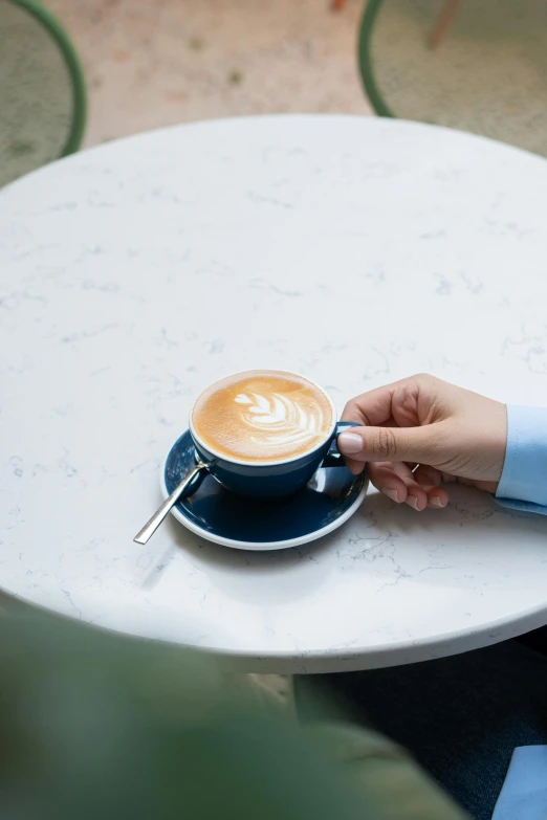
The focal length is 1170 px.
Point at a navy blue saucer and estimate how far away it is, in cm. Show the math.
Pixel: (260, 514)
Edge pixels: (163, 495), (352, 514)
Apparent size = sqrt((352 - 163)**2 + (514 - 495)**2) = 190 px
Physical size ~ 13.2 cm
Depth = focal length * physical size / apparent size = 1170 * 13.2 / 190 = 81.3 cm
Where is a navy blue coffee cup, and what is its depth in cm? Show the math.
Pixel: (276, 471)
Edge pixels: (192, 488), (343, 459)
Apparent size = sqrt((343 - 192)**2 + (488 - 459)**2) = 154 px
Physical size ~ 10.5 cm
Depth = focal length * physical size / apparent size = 1170 * 10.5 / 154 = 79.8 cm
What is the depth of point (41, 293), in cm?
104.5
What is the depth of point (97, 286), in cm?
105.0
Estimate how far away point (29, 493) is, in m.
0.845
